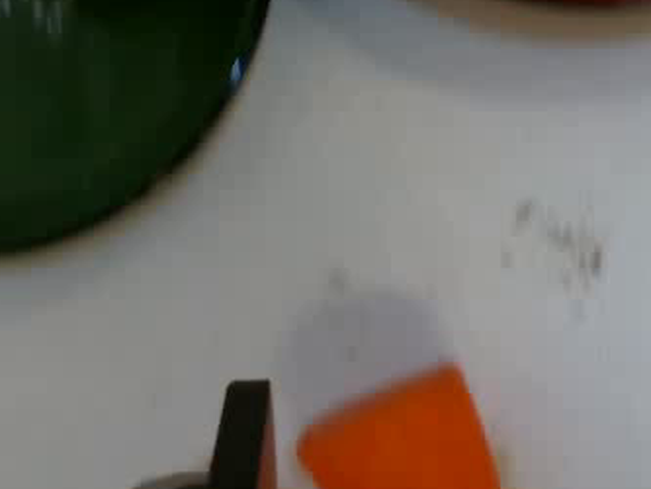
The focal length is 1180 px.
Prompt: How far from the surface at [26, 75] is the surface at [433, 155]? Answer in centimeters. Round it.
Response: 16 cm

Prompt: What's the depth of the surface at [198, 61] in this frame? Answer in centimeters. Round it.
Response: 44 cm

Prompt: I'd like the distance from the camera to the surface at [42, 83]. Answer in centimeters. Round it.
Response: 45 cm

Prompt: the depth at the surface at [433, 155]? Answer in centimeters. Round it.
Response: 43 cm

Prompt: Tell me the distance from the viewpoint to the surface at [26, 75]. Answer in centimeters. Round it.
Response: 45 cm

Prompt: Please tell me the depth of the surface at [614, 290] as seen from the camera. Answer in centimeters. Round it.
Response: 42 cm

Prompt: What depth would a depth sensor at the camera report for the surface at [618, 415]? Answer in centimeters. Round it.
Response: 41 cm

Prompt: Give the depth of the surface at [311, 325] relative to the camera. Answer in centimeters. Round it.
Response: 43 cm

